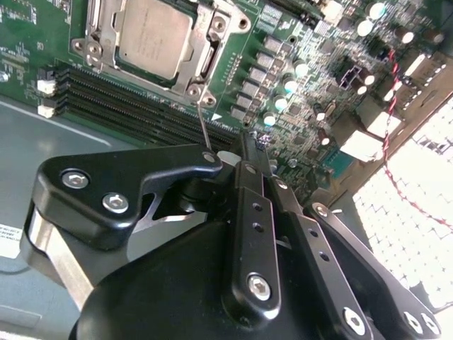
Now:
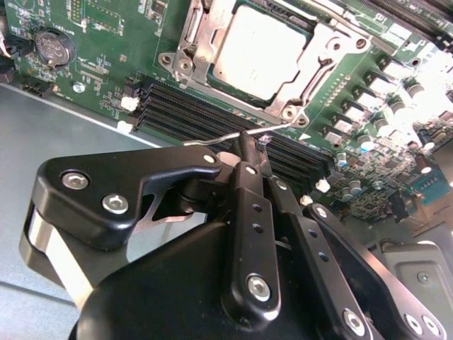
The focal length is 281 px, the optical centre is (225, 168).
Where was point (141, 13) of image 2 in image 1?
[50, 2]
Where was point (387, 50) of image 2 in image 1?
[266, 29]
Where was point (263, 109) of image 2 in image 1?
[170, 89]
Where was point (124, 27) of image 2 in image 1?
[36, 16]
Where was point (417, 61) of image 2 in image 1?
[294, 38]
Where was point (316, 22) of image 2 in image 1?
[197, 4]
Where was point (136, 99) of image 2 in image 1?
[52, 82]
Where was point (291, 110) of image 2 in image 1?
[195, 89]
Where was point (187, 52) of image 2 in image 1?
[94, 36]
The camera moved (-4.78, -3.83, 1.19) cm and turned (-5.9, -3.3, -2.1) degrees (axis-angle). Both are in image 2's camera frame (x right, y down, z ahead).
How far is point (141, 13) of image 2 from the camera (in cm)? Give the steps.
Match in image 1: (50, 2)
Lens distortion: small
With the camera's turn undone = (50, 2) rotated by (5.9, 3.3, 2.1) degrees = (67, -39)
Shift in x = 67 − 141 = -74 px
Pixels from centre = 67 − 225 = -158 px
Depth = (focal length × move right − pixels from centre × move ahead) ÷ shift = (281 × (-4.78) − (-158) × 1.19) ÷ (-74) = (-1343.18 − (-188.02)) ÷ (-74) = -1155.16 ÷ (-74) = 15.6 cm
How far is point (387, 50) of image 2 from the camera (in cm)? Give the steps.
Match in image 1: (266, 29)
Lens distortion: small
With the camera's turn undone = (266, 29) rotated by (5.9, 3.3, 2.1) degrees = (292, -9)
Shift in x = 292 − 387 = -95 px
Pixels from centre = 292 − 225 = 67 px
Depth = (focal length × move right − pixels from centre × move ahead) ÷ shift = (281 × (-4.78) − 67 × 1.19) ÷ (-95) = (-1343.18 − 79.73) ÷ (-95) = -1422.91 ÷ (-95) = 15.0 cm
